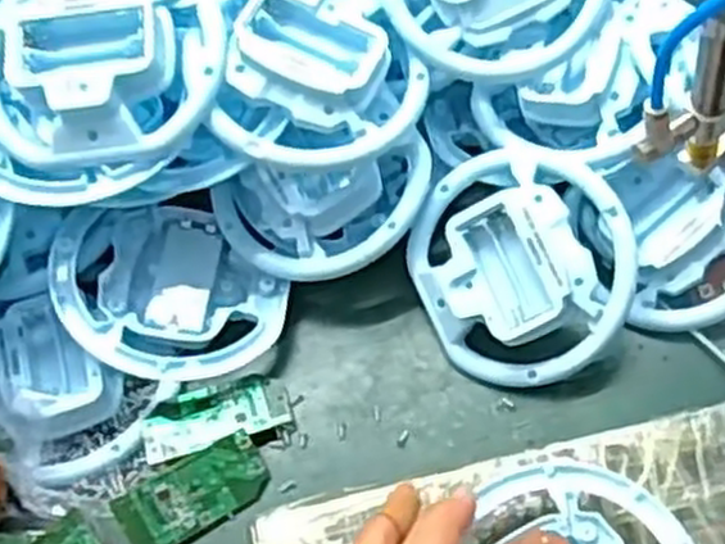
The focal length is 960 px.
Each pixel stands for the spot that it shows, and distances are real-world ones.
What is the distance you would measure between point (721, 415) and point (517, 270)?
10.7 cm

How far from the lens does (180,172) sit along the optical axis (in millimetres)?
431

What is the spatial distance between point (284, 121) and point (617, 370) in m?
0.187

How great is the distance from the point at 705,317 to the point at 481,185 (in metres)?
0.121

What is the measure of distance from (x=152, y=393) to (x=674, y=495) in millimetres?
235

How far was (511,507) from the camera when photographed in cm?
38.4

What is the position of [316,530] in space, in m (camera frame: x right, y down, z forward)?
(-0.017, 0.102, 0.393)

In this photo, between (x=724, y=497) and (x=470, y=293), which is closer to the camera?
(x=724, y=497)

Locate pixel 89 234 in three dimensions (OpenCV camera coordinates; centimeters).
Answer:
(-12.0, -1.7, 45.8)

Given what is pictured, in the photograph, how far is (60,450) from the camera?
0.441m

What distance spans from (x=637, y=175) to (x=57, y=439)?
0.282m

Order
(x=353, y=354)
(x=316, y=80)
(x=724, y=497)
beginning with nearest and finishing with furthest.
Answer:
(x=724, y=497) < (x=316, y=80) < (x=353, y=354)

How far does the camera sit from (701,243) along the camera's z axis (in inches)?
16.47

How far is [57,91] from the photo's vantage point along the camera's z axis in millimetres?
410

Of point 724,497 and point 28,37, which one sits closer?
point 724,497

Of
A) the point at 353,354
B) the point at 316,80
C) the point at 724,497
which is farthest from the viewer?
the point at 353,354

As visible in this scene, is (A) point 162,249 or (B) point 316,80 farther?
(A) point 162,249

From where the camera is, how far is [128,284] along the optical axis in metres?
0.455

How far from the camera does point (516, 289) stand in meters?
0.418

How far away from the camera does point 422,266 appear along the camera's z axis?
1.459ft

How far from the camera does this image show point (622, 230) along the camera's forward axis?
409 mm

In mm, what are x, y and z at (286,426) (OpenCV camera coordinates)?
(-32, 68, 438)

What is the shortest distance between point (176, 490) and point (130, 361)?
58 mm
